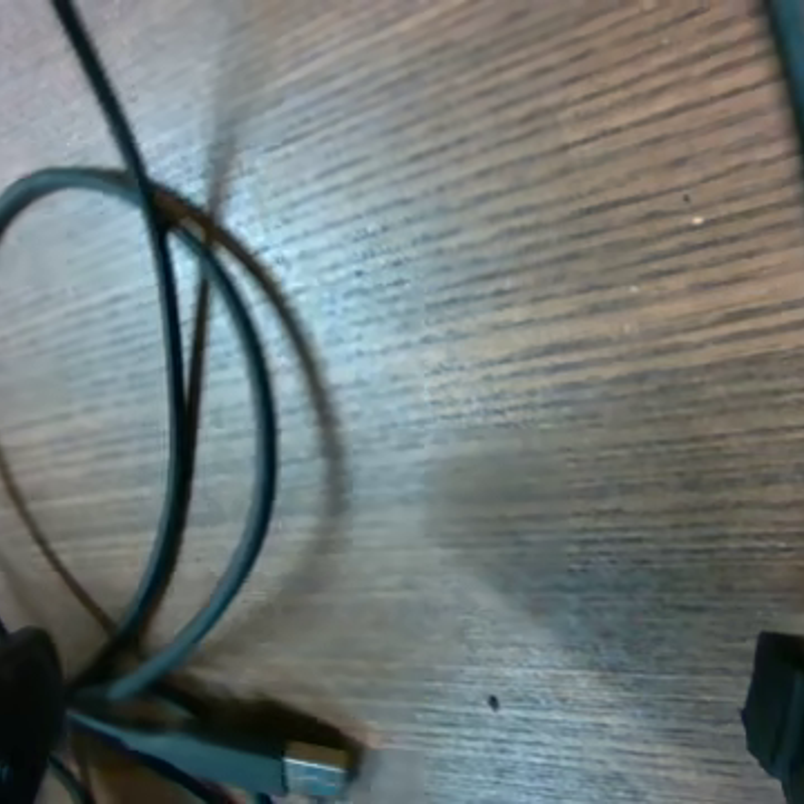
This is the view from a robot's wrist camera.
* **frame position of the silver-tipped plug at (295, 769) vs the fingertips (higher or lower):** Lower.
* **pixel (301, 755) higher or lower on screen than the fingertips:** Lower.
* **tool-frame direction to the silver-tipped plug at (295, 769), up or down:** Down.
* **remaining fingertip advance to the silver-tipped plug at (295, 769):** 4 cm.
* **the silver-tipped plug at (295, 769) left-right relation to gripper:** Left.
